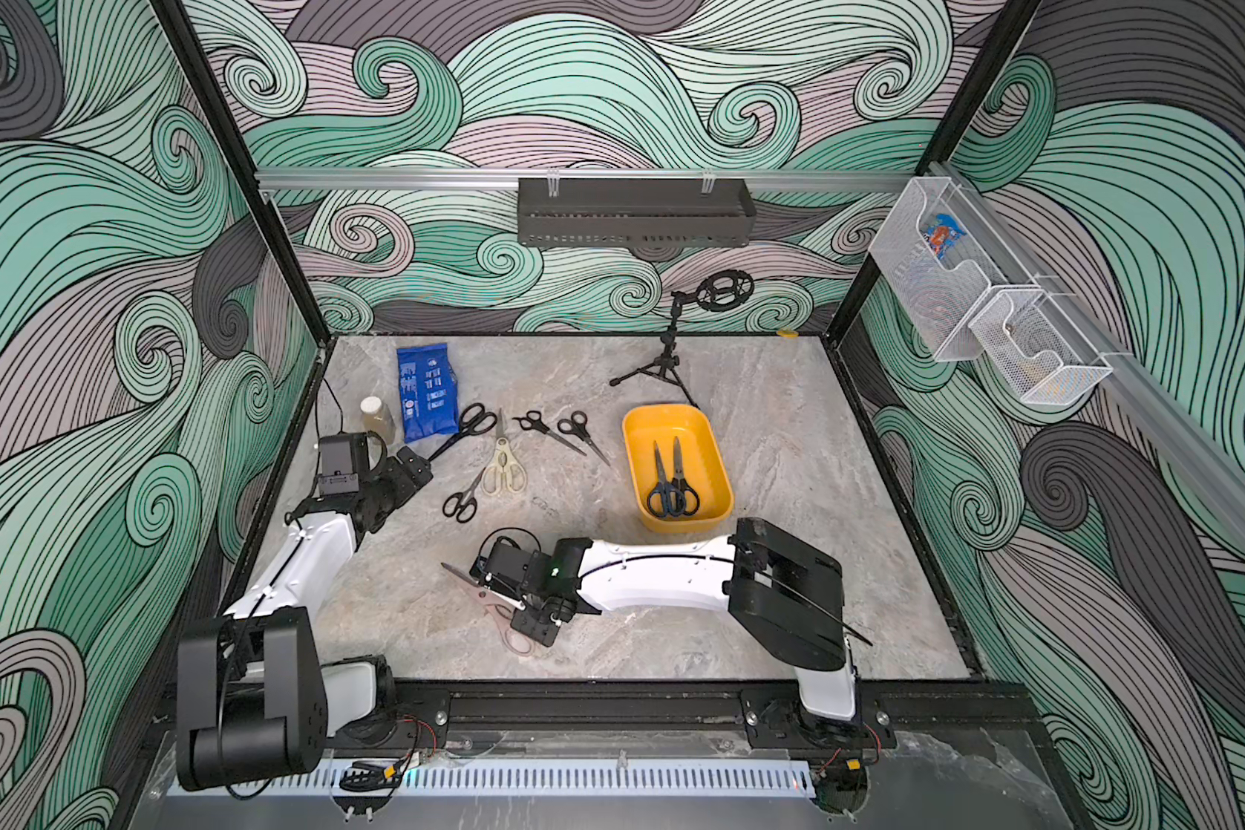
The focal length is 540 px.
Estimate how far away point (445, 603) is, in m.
0.856
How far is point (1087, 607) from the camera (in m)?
0.691
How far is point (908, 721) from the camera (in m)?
0.759
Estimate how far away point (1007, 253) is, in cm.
76.5
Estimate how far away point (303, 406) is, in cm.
116.8
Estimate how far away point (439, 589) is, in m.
0.873
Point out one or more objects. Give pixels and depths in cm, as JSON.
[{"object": "black scissors near packet", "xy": [474, 420], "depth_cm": 107.8}, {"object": "black handled grey scissors", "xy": [463, 506], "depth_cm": 95.9}, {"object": "black mini tripod stand", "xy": [727, 290], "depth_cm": 92.0}]
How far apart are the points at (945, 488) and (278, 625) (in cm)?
103.2
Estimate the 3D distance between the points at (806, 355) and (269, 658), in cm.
114.6
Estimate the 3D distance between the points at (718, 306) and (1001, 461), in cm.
48.5
